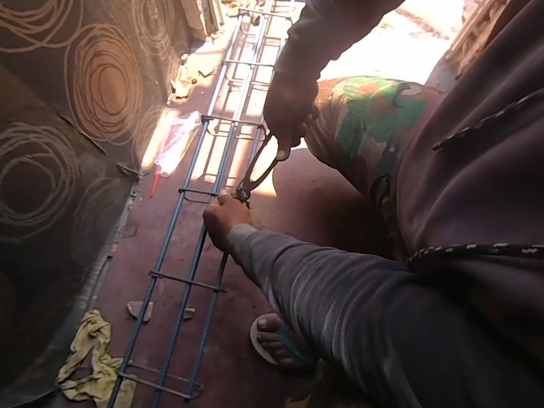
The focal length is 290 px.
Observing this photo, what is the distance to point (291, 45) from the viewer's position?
39.3 centimetres

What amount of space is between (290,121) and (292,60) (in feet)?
0.306

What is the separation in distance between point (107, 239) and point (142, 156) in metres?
0.250

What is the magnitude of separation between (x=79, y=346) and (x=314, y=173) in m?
0.729

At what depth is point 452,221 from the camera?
225 millimetres

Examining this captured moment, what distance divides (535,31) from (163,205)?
0.778m

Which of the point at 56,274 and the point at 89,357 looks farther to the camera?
the point at 89,357

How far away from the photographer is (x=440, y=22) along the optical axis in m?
1.135

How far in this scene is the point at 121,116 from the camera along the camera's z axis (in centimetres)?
70.5

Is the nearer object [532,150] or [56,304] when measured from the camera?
[532,150]

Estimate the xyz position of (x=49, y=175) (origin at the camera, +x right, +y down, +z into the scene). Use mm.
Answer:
(-423, -55, 543)

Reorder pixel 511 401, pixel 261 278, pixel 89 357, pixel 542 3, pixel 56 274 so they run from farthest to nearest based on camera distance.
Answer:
pixel 89 357 > pixel 56 274 > pixel 261 278 > pixel 542 3 > pixel 511 401

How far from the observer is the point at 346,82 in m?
0.571

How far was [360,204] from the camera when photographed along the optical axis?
799mm

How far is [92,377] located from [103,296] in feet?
0.590

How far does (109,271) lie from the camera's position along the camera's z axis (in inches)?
29.28

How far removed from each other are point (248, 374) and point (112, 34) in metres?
0.818

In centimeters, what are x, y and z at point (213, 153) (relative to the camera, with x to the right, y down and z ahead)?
(-17.4, -15.2, 85.2)

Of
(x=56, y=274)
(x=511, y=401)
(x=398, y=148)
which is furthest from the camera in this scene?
(x=56, y=274)

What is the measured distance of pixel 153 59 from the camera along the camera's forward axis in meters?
0.796

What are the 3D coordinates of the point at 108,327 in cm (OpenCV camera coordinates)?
(-40.0, 30.3, 70.0)

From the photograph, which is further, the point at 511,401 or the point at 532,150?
the point at 532,150

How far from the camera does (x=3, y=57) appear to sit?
1.372 ft
